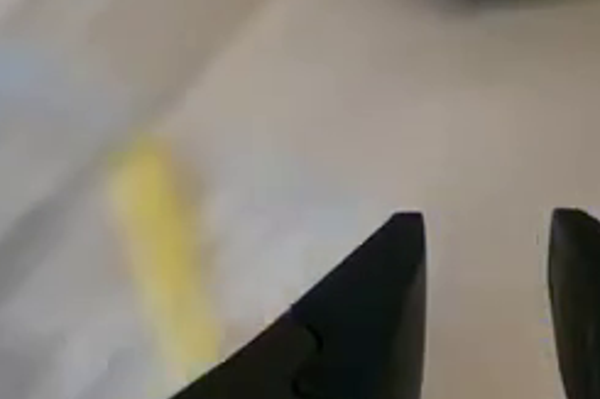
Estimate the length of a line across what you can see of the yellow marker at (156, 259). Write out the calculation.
Real span ≈ 2.8 cm
Edge pixels: (130, 266), (199, 249)
Span in pixels = sqrt((199 - 130)^2 + (266 - 249)^2) = 71 px
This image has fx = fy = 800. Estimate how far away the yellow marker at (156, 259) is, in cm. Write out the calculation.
Depth = focal length * real span / span in pixels = 800 * 2.8 / 71 = 31.5 cm
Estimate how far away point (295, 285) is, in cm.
31.3
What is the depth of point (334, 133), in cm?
33.4
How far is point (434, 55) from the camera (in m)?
0.347
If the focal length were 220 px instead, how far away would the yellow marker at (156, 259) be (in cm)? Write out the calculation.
Depth = focal length * real span / span in pixels = 220 * 2.8 / 71 = 8.7 cm
